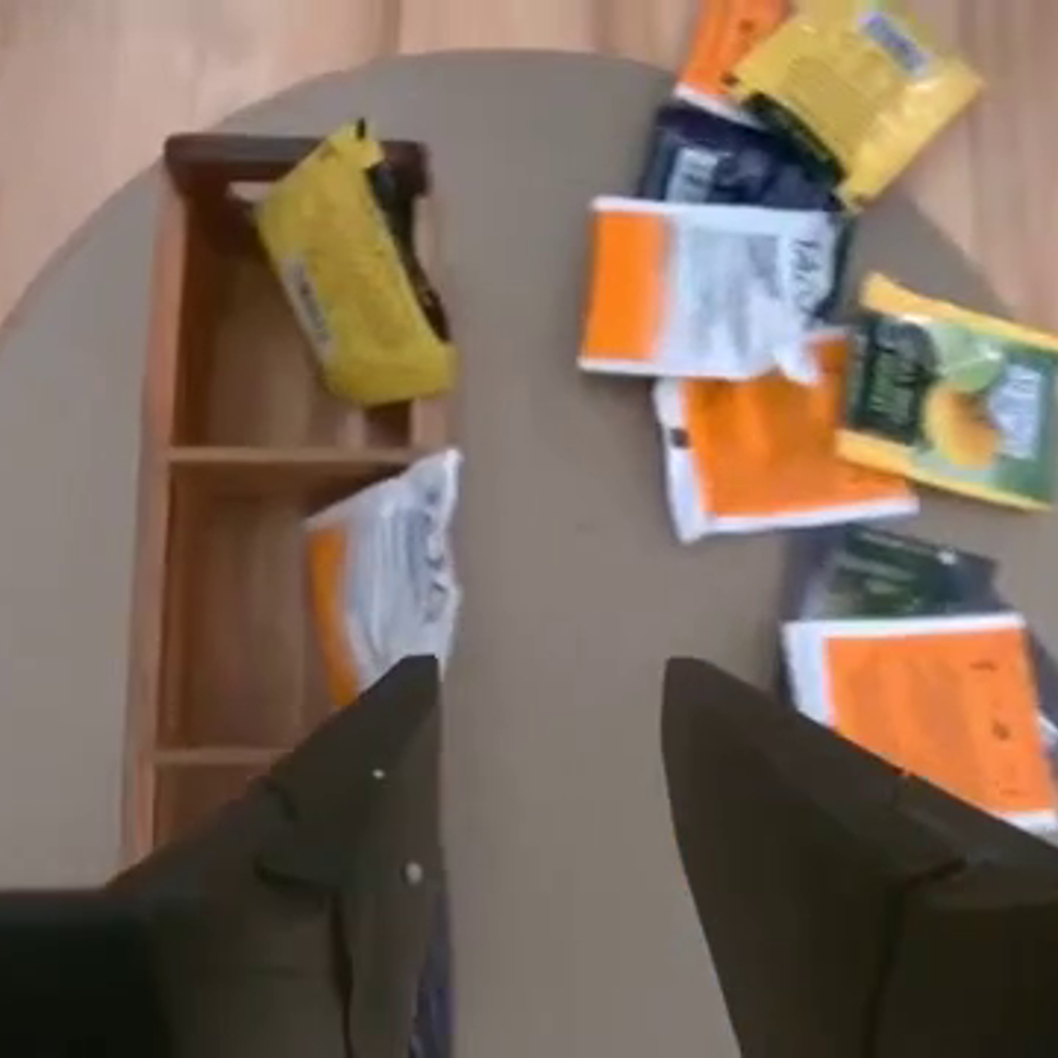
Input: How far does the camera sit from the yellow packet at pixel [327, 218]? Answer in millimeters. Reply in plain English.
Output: The z-distance from the camera to the yellow packet at pixel [327, 218] is 240 millimeters.
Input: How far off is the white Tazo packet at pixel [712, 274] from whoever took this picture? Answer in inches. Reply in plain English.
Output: The camera is separated from the white Tazo packet at pixel [712, 274] by 12.1 inches.
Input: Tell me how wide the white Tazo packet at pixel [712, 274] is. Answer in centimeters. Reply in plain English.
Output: The white Tazo packet at pixel [712, 274] has a width of 7.9 centimeters.
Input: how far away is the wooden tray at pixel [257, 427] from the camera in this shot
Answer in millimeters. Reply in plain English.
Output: In camera coordinates, the wooden tray at pixel [257, 427] has a depth of 293 millimeters.
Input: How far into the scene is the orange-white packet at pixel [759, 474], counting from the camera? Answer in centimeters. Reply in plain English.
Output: The orange-white packet at pixel [759, 474] has a depth from the camera of 30.3 centimeters.
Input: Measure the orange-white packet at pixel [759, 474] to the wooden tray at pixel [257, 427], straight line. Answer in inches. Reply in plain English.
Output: Straight-line distance, the orange-white packet at pixel [759, 474] to the wooden tray at pixel [257, 427]: 6.2 inches.
